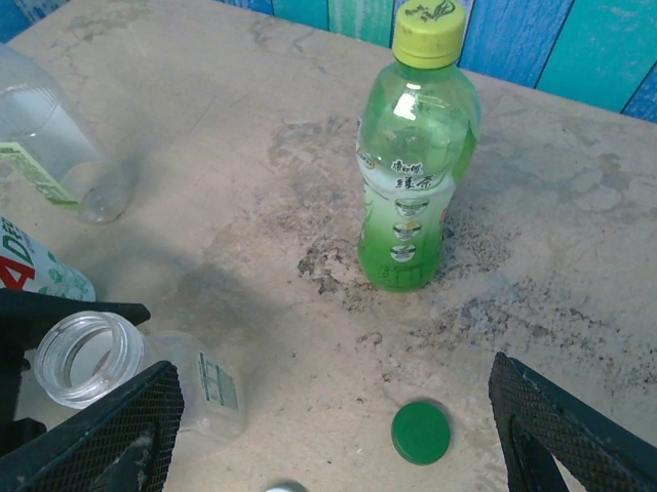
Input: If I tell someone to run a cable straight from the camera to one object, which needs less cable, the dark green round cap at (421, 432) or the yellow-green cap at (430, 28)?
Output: The yellow-green cap
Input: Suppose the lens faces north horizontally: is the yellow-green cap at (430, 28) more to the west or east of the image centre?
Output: East
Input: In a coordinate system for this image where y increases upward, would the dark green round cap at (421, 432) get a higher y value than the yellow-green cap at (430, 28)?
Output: No
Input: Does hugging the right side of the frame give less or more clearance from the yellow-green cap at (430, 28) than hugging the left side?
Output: Less
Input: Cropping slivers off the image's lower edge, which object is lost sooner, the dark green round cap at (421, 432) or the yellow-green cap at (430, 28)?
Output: The dark green round cap
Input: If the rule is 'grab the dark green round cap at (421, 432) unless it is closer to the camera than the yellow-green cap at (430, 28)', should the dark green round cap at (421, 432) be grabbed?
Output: Yes
